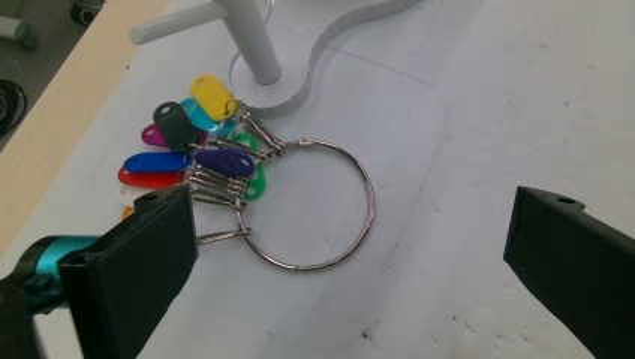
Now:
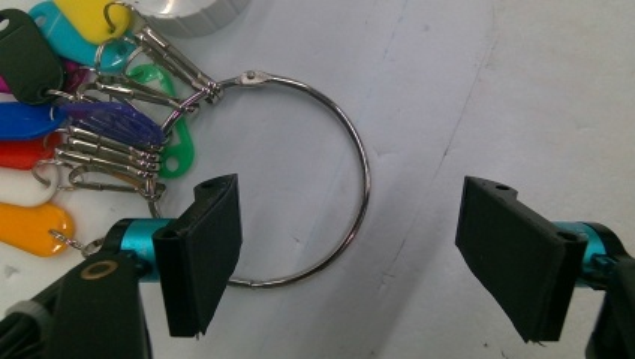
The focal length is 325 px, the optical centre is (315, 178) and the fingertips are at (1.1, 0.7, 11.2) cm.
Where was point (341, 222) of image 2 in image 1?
[356, 230]
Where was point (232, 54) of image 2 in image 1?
[293, 128]
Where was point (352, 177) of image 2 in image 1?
[363, 202]
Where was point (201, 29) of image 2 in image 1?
[276, 114]
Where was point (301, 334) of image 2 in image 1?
[327, 305]
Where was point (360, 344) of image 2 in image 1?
[367, 315]
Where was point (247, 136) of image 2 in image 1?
[299, 176]
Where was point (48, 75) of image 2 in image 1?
[188, 136]
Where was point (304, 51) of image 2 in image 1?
[336, 127]
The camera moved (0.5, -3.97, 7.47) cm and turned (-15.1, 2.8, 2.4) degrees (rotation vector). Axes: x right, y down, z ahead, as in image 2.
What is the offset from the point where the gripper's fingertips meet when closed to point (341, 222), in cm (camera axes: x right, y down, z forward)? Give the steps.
In image 1: (356, 230)
Lens distortion: small
Corrected for the turn = (356, 230) rotated by (15.1, -2.8, -2.4) degrees = (340, 142)
Shift in y = 142 - 222 = -80 px
Pixels from centre = 142 - 178 = -36 px
Depth = (focal length × move down - pixels from centre × move ahead) / shift = (325 × (-3.97) - (-36) × 7.47) / (-80) = (-1290.25 - (-268.92)) / (-80) = -1021.33 / (-80) = 12.8 cm
Right of the camera = (x - centre x) × depth / focal length = (341 - 315) × 12.8 / 325 = 1.0 cm
Down from the camera = (y - centre y) × depth / focal length = (222 - 178) × 12.8 / 325 = 1.7 cm
Offset = (right, down, depth) - fingertips = (1.0, 1.7, 12.8) - (1.1, 0.7, 11.2) = (-0.1, 1.0, 1.6) cm
Between the fingers? maybe
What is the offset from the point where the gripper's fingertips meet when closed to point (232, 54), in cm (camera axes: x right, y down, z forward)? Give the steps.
In image 1: (293, 128)
Lens distortion: small
Corrected for the turn = (293, 128) rotated by (15.1, -2.8, -2.4) degrees = (270, 35)
Shift in x = 270 - 232 = 38 px
Pixels from centre = 270 - 315 = -45 px
Depth = (focal length × move right - pixels from centre × move ahead) / shift = (325 × 0.5 - (-45) × 7.47) / 38 = (162.5 - (-336.15)) / 38 = 498.65 / 38 = 13.1 cm
Right of the camera = (x - centre x) × depth / focal length = (232 - 315) × 13.1 / 325 = -3.3 cm
Down from the camera = (y - centre y) × depth / focal length = (54 - 178) × 13.1 / 325 = -5.0 cm
Offset = (right, down, depth) - fingertips = (-3.3, -5.0, 13.1) - (1.1, 0.7, 11.2) = (-4.4, -5.7, 1.9) cm
Between the fingers? no
